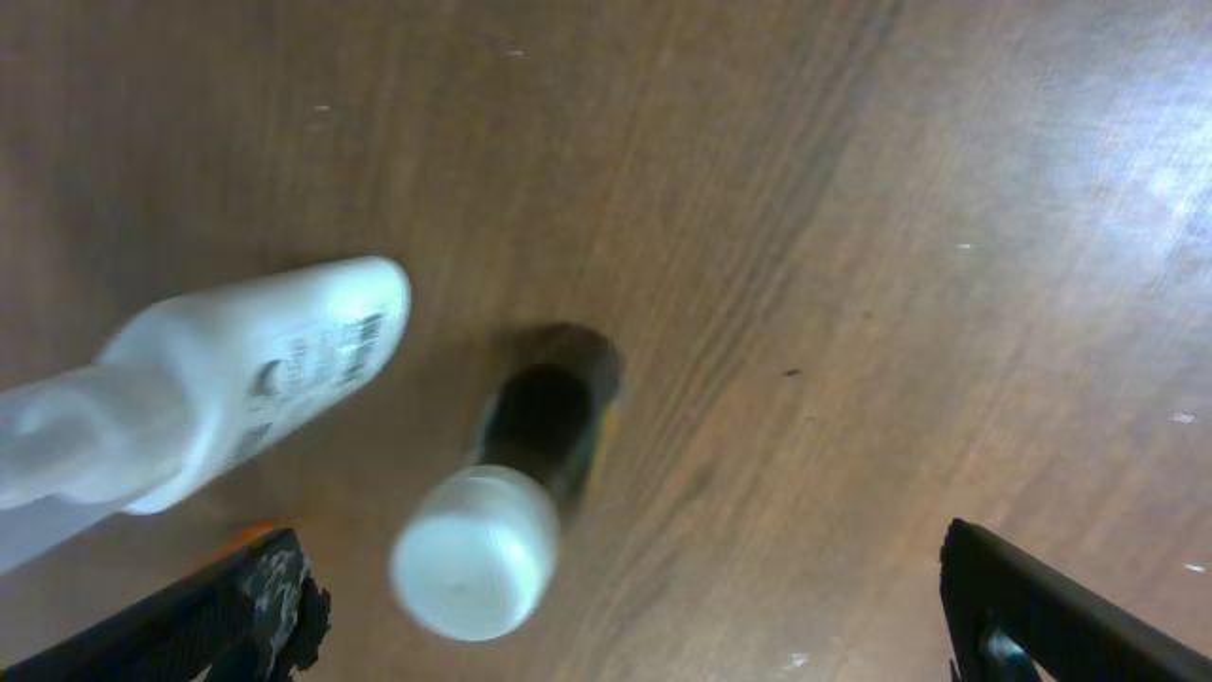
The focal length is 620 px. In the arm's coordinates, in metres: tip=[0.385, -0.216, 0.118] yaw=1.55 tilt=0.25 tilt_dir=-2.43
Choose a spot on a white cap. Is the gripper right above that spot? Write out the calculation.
White cap: at (478, 546)
Going straight down, the gripper lands at: (664, 354)
Offset right in the picture ~ -0.026 m
Offset up in the picture ~ -0.009 m
Picture right, in the arm's axes = (cos(yaw), sin(yaw)) = (cos(1.55), sin(1.55)) = (0.021, 1.000)
Picture up, in the arm's axes = (-sin(yaw), cos(yaw)) = (-1.000, 0.021)
Move = offset right * picture right + offset up * picture up = -0.026 * (0.021, 1.000) + (-0.009) * (-1.000, 0.021) = (0.008, -0.026) m
Target = tip + move = (0.385, -0.216) + (0.008, -0.026) = (0.393, -0.242) m
Length of the move = sqrt(0.008**2 + (-0.026)**2) = 0.027 m
Lined up (within 0.02 m)? 0.027 >= 0.02, so no
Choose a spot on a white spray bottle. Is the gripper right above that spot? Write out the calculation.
White spray bottle: at (237, 358)
Going straight down, the gripper lands at: (664, 354)
Offset right in the picture ~ -0.092 m
Offset up in the picture ~ 0.018 m
Picture right, in the arm's axes = (cos(yaw), sin(yaw)) = (cos(1.55), sin(1.55)) = (0.021, 1.000)
Picture up, in the arm's axes = (-sin(yaw), cos(yaw)) = (-1.000, 0.021)
Move = offset right * picture right + offset up * picture up = -0.092 * (0.021, 1.000) + 0.018 * (-1.000, 0.021) = (-0.020, -0.092) m
Target = tip + move = (0.385, -0.216) + (-0.020, -0.092) = (0.365, -0.308) m
Length of the move = sqrt((-0.020)**2 + (-0.092)**2) = 0.094 m
Lined up (within 0.02 m)? 0.094 >= 0.02, so no
